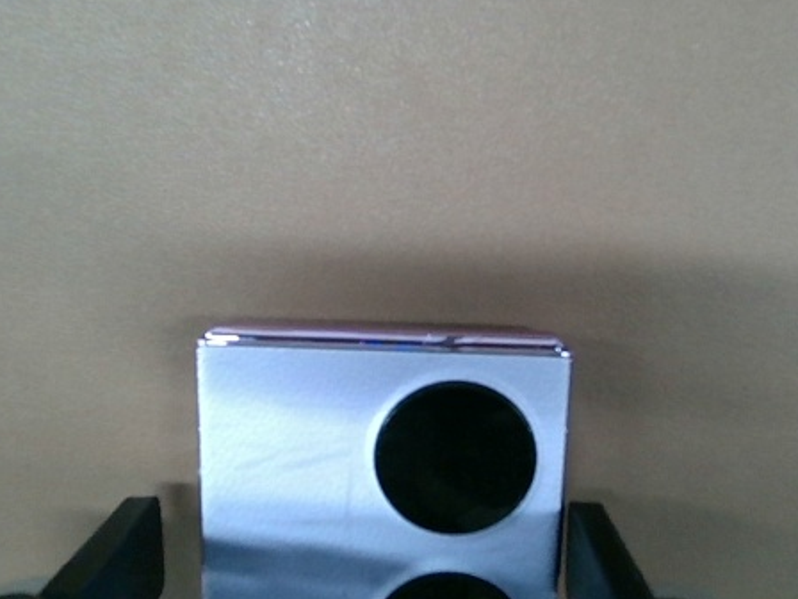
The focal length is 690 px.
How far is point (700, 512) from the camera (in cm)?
15.6
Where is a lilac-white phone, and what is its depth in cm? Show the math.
Position in the image: (378, 446)
Edge pixels: (202, 507), (560, 507)
Size in the image = 560 - 202 = 358 px
Physical size ≈ 7.1 cm
Depth = focal length × physical size / size in the image = 690 × 7.1 / 358 = 13.7 cm
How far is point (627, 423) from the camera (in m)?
0.154
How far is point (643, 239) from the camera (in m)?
0.148
